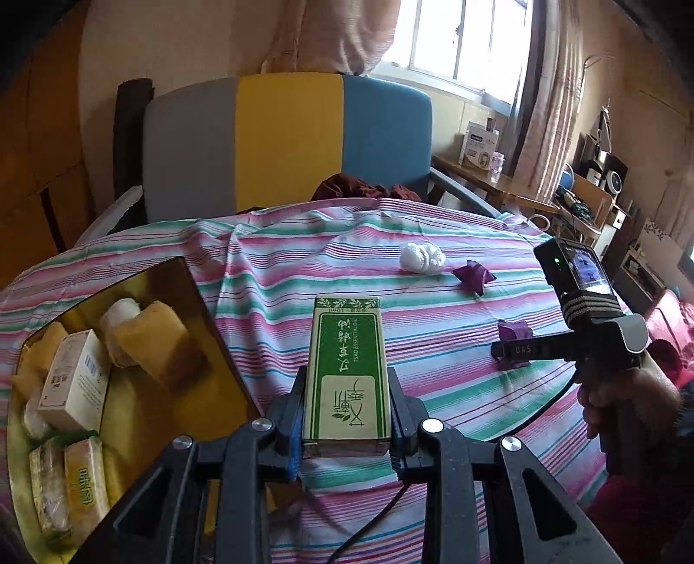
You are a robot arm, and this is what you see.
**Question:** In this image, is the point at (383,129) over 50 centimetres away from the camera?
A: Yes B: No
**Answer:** A

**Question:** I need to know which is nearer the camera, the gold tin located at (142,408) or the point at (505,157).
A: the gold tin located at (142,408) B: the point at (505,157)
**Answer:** A

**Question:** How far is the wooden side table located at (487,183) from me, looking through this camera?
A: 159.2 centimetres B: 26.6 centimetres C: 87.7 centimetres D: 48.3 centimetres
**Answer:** C

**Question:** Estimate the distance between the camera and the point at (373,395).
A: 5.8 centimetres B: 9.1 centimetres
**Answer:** B

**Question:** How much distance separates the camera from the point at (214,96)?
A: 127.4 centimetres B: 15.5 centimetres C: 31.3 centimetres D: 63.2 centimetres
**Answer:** D

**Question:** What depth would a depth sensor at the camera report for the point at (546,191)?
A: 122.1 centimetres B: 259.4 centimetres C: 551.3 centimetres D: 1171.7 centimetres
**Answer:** A

